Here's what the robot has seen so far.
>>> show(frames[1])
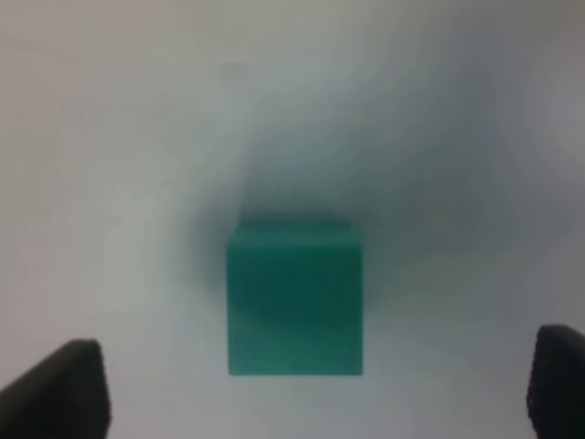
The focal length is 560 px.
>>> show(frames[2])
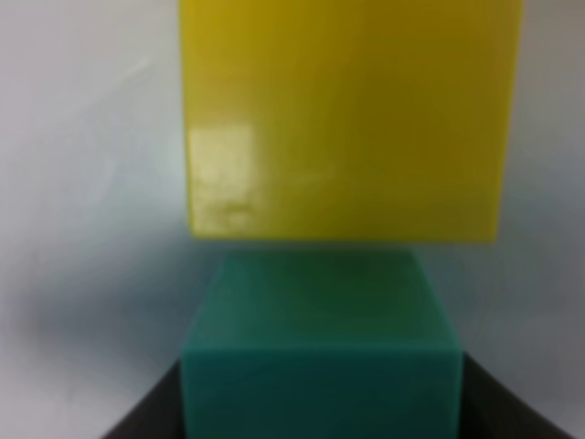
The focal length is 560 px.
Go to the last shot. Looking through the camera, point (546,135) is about 0.113 meters away.
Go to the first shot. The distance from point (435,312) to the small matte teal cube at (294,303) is 0.056 meters.
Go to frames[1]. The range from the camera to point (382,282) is 0.180 meters.
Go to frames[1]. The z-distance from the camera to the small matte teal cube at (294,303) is 0.150 meters.
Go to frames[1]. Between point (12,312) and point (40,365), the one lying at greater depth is point (12,312).
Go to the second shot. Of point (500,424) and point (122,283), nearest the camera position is point (500,424).
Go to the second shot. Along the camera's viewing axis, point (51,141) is 0.120 meters out.
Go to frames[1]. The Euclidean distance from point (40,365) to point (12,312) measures 0.088 meters.
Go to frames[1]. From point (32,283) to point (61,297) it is 0.010 meters.
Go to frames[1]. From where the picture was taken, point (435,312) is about 0.182 meters away.
